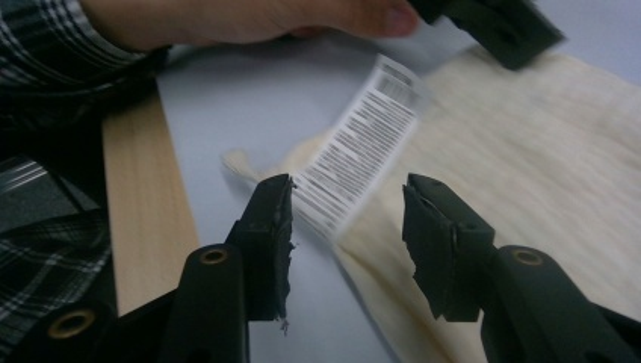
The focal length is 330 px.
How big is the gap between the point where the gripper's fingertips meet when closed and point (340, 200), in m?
0.035

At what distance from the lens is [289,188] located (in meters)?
0.098

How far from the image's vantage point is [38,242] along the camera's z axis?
267 mm

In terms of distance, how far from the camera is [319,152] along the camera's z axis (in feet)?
0.532

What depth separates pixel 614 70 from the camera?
6.26 inches

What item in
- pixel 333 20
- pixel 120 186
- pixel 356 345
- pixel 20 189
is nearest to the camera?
pixel 356 345

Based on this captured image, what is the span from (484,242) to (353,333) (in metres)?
0.070

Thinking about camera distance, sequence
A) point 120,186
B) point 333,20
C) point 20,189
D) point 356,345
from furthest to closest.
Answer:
point 20,189, point 120,186, point 333,20, point 356,345

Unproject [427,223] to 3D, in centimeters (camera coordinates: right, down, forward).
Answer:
(2.7, 1.0, 8.1)

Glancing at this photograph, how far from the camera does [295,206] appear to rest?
5.88 inches

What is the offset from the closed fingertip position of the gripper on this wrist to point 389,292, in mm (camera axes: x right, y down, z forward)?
(17, 36, 12)

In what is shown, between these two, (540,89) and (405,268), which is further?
(540,89)

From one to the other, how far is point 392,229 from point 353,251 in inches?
0.74

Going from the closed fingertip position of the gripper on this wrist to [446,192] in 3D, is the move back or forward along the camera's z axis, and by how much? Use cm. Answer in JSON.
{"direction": "back", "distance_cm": 2.6}

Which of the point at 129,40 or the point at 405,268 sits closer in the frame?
the point at 405,268

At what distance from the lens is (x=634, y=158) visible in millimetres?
135

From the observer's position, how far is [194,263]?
6.6 cm

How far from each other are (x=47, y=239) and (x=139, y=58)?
7.57 inches

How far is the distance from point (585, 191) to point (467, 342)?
85mm

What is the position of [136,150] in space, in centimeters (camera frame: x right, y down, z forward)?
(-11.3, -1.9, 20.1)

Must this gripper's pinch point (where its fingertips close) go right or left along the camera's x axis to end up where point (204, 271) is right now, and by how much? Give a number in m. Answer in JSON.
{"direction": "left", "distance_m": 0.031}

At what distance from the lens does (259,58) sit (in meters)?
0.206

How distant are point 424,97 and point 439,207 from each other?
0.105 m

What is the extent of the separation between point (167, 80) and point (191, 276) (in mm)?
184

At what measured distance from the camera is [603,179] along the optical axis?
0.132m

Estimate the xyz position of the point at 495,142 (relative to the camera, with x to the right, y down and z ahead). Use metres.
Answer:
(0.079, -0.017, 0.148)

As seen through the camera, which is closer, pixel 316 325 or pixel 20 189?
pixel 316 325
